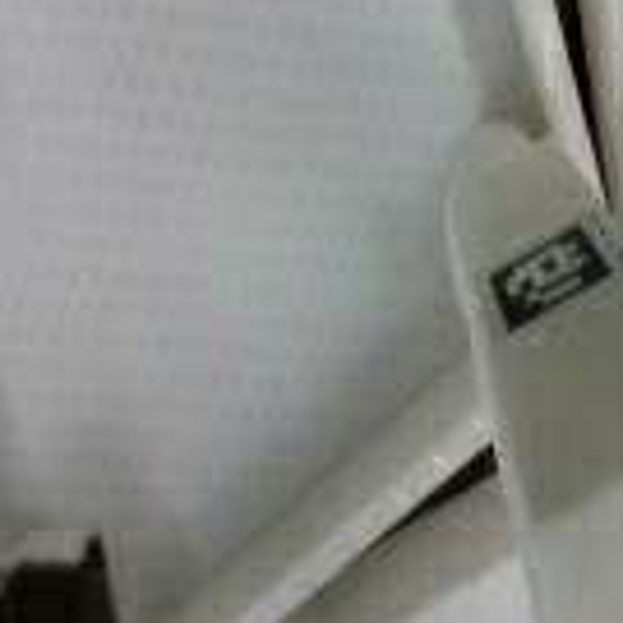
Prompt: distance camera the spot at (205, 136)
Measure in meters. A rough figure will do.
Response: 0.22 m.

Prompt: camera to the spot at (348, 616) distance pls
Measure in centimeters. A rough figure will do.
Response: 23 cm.

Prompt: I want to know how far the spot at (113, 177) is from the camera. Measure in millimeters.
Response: 224 mm.

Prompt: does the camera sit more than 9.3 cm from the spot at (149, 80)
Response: Yes.

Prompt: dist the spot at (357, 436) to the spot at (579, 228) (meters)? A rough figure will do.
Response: 0.10 m.

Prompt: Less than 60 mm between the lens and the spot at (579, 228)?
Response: No.

